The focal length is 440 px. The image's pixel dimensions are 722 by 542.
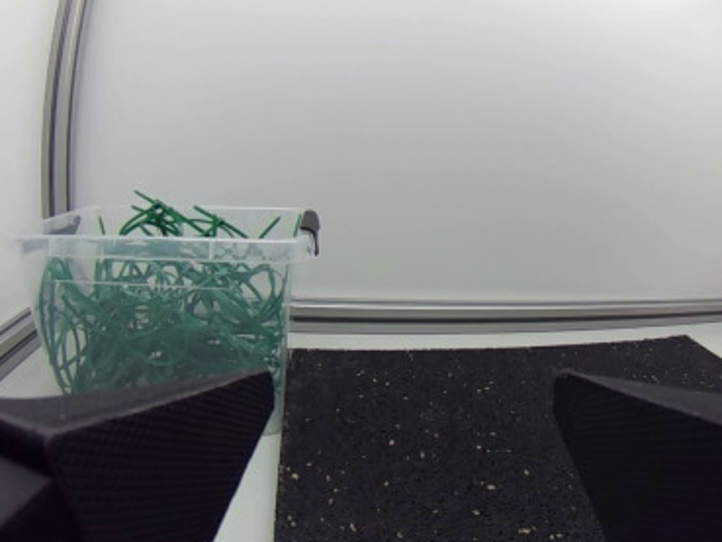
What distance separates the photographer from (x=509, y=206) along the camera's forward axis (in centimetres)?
62.8

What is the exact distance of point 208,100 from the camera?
55.5 cm

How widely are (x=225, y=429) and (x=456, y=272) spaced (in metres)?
0.591

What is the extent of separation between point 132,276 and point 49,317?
0.106 metres

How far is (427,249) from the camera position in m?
0.637

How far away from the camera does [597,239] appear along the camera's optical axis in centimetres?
65.5

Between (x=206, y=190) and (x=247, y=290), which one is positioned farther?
(x=206, y=190)

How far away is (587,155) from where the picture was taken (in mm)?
616

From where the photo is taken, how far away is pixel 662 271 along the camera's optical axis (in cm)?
68.2

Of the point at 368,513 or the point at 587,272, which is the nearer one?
the point at 368,513

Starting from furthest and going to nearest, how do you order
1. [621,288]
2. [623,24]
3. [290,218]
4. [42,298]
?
[621,288], [623,24], [290,218], [42,298]

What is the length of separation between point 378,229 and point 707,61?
27.89 inches

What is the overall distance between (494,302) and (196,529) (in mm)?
627

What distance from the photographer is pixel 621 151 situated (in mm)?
617

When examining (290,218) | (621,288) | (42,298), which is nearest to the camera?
(42,298)

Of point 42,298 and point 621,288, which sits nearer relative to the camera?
point 42,298

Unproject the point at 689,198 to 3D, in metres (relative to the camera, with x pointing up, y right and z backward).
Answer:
(0.134, 0.603, -0.650)

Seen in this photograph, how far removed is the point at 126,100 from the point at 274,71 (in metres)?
0.223

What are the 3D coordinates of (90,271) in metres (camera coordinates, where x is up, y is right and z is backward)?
(-0.001, -0.217, -0.309)

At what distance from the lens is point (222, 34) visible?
0.530 m

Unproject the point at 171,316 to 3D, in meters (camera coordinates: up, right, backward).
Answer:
(-0.035, -0.150, -0.327)

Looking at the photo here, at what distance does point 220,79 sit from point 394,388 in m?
0.456

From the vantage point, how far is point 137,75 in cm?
53.3
